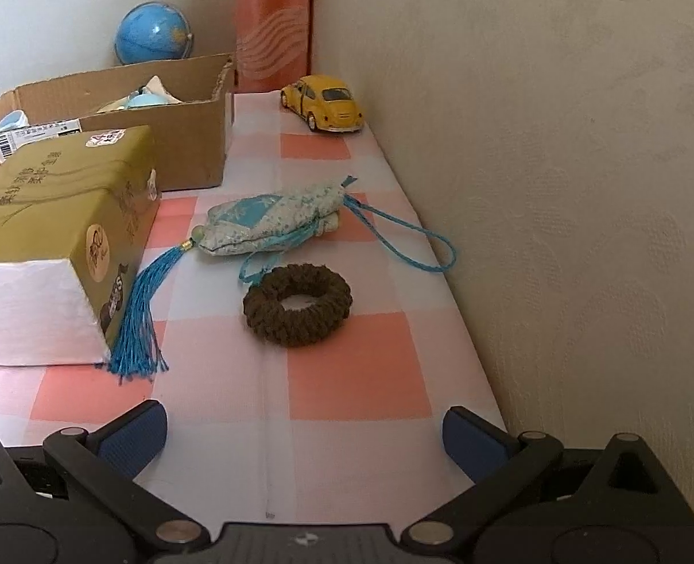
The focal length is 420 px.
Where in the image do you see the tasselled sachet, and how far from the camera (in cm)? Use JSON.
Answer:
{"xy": [275, 226], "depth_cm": 20.7}

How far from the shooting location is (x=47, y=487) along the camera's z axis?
65mm

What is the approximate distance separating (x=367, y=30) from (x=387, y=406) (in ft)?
1.210

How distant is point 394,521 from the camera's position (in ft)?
0.407

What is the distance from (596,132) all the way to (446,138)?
122mm

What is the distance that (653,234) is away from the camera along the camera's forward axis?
9.7 cm

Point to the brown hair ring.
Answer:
(298, 306)

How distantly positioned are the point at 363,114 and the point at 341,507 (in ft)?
1.221

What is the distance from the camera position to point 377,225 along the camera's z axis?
0.256m

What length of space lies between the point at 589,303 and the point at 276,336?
12.0cm

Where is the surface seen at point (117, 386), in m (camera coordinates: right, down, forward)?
(-0.093, 0.042, 0.153)

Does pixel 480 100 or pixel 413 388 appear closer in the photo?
pixel 413 388

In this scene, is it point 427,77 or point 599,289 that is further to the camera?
point 427,77

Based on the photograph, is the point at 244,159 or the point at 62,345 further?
the point at 244,159

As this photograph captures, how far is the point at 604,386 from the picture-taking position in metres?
0.116

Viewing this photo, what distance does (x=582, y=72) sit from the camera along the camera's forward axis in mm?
116

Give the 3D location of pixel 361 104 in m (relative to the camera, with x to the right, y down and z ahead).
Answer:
(0.018, -0.180, 0.411)

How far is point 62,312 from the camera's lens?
136mm

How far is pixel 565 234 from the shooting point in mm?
138
